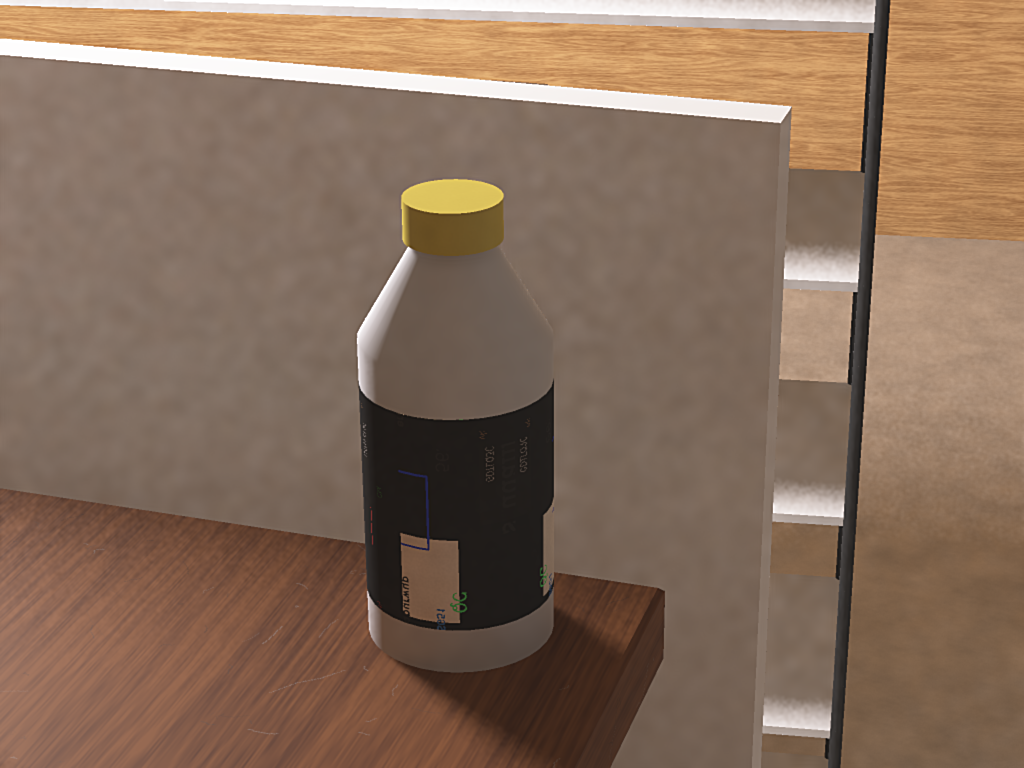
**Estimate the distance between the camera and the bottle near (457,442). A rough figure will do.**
639 mm

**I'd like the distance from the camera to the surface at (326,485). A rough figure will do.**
885 mm

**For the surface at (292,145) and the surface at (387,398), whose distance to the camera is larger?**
the surface at (292,145)

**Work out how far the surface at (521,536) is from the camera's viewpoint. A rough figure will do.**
660 mm

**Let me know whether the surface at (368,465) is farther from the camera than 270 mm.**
yes

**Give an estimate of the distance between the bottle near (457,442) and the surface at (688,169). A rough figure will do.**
188 mm

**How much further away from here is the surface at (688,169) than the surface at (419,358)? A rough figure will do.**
149 mm

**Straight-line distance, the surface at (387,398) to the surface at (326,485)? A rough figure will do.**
249 mm

